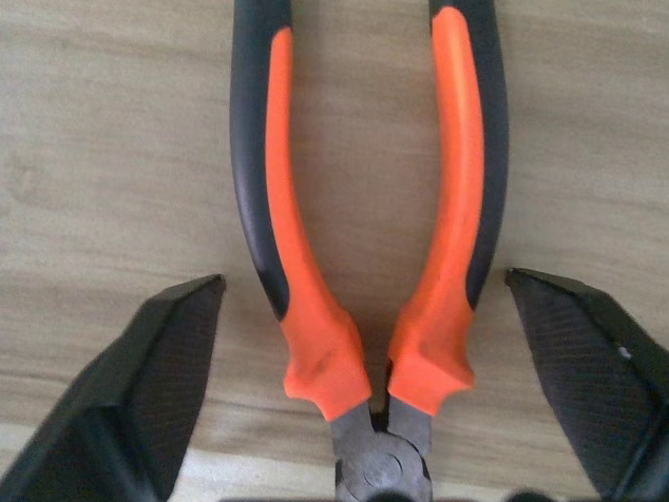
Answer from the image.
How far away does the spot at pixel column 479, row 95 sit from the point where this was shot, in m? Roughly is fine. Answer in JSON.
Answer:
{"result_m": 0.09}
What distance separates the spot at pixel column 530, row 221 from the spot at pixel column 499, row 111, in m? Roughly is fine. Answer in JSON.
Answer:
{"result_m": 0.03}
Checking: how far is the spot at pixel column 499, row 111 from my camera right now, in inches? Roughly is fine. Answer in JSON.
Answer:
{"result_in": 4}
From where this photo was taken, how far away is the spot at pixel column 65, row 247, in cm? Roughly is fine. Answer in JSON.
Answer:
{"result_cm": 10}
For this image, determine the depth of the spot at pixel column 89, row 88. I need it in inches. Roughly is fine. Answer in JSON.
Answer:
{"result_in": 4}
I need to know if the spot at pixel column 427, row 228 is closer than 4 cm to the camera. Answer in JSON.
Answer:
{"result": false}
